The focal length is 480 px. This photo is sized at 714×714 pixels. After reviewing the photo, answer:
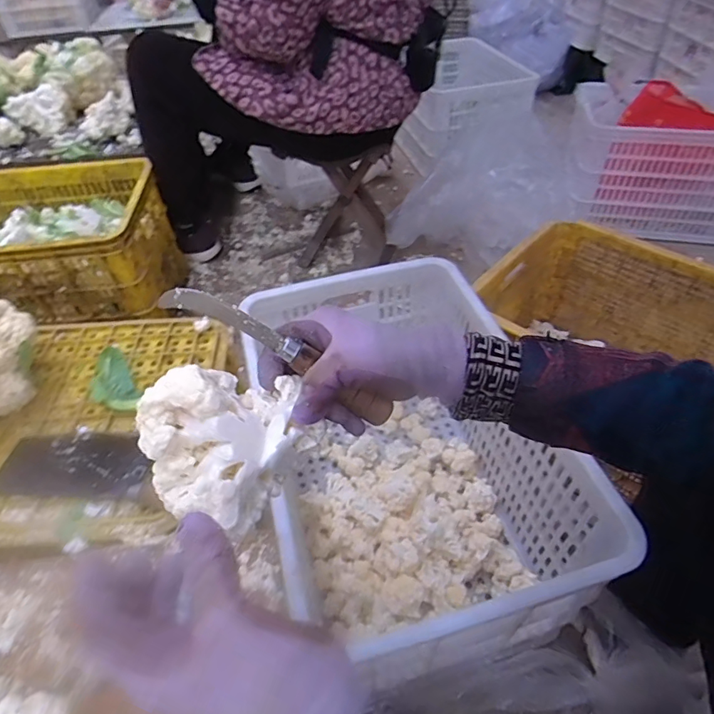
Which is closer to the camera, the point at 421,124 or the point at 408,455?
the point at 408,455

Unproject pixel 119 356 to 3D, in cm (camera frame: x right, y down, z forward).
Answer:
(-34.3, -0.1, 69.2)

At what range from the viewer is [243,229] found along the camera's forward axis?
152.1cm

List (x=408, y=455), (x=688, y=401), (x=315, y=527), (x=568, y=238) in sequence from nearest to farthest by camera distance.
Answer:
(x=688, y=401), (x=315, y=527), (x=408, y=455), (x=568, y=238)

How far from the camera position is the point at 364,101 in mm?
980

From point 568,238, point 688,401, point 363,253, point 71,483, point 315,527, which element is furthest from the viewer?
point 363,253

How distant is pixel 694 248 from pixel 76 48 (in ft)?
6.248

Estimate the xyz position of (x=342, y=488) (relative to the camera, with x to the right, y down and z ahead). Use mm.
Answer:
(-25, 223, 815)

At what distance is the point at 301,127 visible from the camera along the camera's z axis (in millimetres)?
986

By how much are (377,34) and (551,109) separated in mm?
1892

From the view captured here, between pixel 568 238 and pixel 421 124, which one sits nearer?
pixel 568 238

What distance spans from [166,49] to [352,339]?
93.6cm

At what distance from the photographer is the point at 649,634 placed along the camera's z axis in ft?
1.908

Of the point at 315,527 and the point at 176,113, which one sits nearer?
the point at 315,527

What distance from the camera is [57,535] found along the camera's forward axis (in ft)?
1.679

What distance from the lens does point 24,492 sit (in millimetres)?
547

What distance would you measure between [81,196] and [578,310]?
123.0cm

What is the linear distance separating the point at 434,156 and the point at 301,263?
0.728 meters

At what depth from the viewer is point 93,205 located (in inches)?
48.55

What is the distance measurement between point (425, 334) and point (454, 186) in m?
0.966

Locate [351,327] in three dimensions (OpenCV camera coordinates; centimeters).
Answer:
(-0.4, -2.0, 33.4)

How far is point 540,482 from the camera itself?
0.662m

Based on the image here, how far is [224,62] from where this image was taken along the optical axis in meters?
0.970
